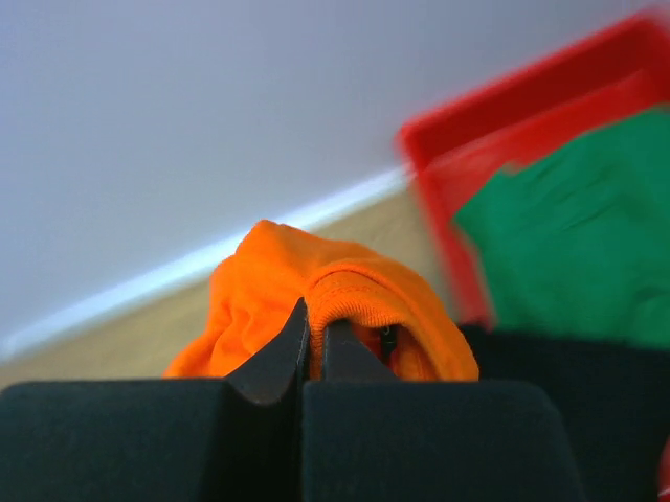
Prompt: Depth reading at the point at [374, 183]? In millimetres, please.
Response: Roughly 555 millimetres from the viewpoint.

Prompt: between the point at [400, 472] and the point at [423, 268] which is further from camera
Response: The point at [423, 268] is the farther one.

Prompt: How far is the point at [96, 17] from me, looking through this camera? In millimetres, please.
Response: Roughly 319 millimetres.

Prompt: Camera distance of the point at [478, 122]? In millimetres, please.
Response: Approximately 486 millimetres.

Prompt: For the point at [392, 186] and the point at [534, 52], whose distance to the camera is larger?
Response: The point at [392, 186], it's more distant.

